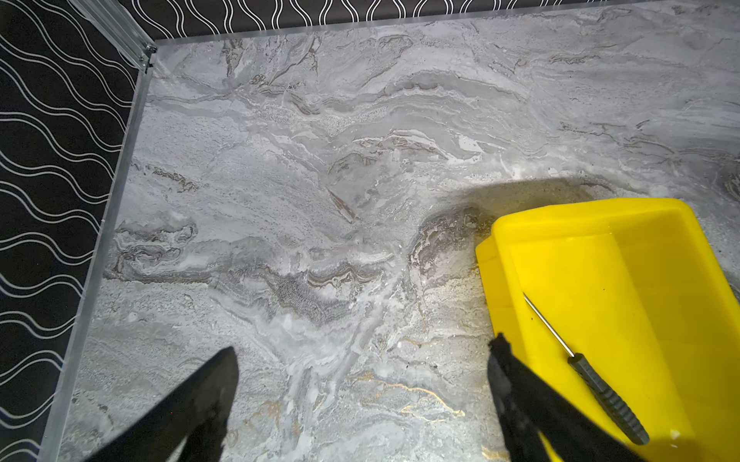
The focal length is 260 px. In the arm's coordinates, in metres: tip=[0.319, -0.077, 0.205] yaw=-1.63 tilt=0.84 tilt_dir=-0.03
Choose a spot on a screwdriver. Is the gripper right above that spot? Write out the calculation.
Screwdriver: pixel (613, 403)
Where the gripper would land: (373, 343)
Error right in the image ≈ 0.217 m
Error up in the image ≈ -0.047 m
Image right, in the arm's axes = (cos(yaw), sin(yaw)) = (cos(-1.63), sin(-1.63)) = (-0.059, -0.998)
Image up, in the arm's axes = (-sin(yaw), cos(yaw)) = (0.998, -0.059)
Move = error right × image right + error up × image up = 0.217 × (-0.059, -0.998) + (-0.047) × (0.998, -0.059) = (-0.060, -0.214) m
Target = tip + move = (0.319, -0.077) + (-0.060, -0.214) = (0.259, -0.291) m
Distance to move = √((-0.060)² + (-0.214)²) = 0.222 m
Lined up (within 0.02 m)? 0.222 ≥ 0.02, so no
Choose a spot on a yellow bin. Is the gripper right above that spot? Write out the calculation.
Yellow bin: pixel (615, 266)
Where the gripper would land: (373, 343)
Error right in the image ≈ 0.272 m
Error up in the image ≈ 0.072 m
Image right, in the arm's axes = (cos(yaw), sin(yaw)) = (cos(-1.63), sin(-1.63)) = (-0.059, -0.998)
Image up, in the arm's axes = (-sin(yaw), cos(yaw)) = (0.998, -0.059)
Move = error right × image right + error up × image up = 0.272 × (-0.059, -0.998) + 0.072 × (0.998, -0.059) = (0.056, -0.276) m
Target = tip + move = (0.319, -0.077) + (0.056, -0.276) = (0.375, -0.353) m
Distance to move = √(0.056² + (-0.276)²) = 0.282 m
Lined up (within 0.02 m)? 0.282 ≥ 0.02, so no
